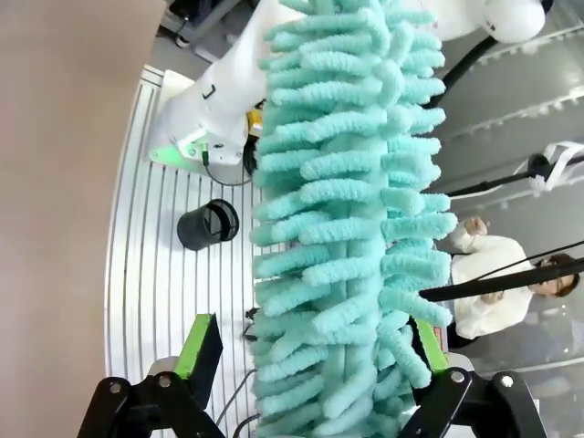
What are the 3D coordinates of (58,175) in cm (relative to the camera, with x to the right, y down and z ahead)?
(-30.5, -6.3, 35.4)

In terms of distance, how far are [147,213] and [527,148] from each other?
246.2cm

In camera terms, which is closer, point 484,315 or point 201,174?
point 201,174

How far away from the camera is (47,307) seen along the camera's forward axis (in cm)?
31.0

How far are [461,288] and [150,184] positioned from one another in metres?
0.56

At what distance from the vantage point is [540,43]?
1.70 metres

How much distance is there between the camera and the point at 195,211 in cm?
61.6

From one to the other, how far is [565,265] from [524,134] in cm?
230.6

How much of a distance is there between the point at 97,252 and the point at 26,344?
0.15 m

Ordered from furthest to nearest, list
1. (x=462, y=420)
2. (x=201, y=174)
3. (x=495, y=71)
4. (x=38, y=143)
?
(x=495, y=71), (x=201, y=174), (x=38, y=143), (x=462, y=420)

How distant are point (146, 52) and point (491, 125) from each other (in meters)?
2.41

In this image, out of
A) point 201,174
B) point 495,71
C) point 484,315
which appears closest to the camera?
point 201,174

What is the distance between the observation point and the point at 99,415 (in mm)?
71

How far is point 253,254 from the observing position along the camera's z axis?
2.508 feet

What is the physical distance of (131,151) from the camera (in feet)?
1.93

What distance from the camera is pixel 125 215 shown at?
1.819 feet

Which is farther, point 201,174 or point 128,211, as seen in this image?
point 201,174

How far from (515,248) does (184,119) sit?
1555 millimetres

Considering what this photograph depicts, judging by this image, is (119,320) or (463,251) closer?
(119,320)

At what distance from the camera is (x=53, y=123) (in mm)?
354

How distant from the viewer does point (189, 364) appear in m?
0.10

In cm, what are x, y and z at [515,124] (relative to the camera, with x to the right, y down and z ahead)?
(165.5, -73.7, 198.5)

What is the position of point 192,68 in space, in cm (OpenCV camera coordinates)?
(-56.2, -88.2, 168.5)
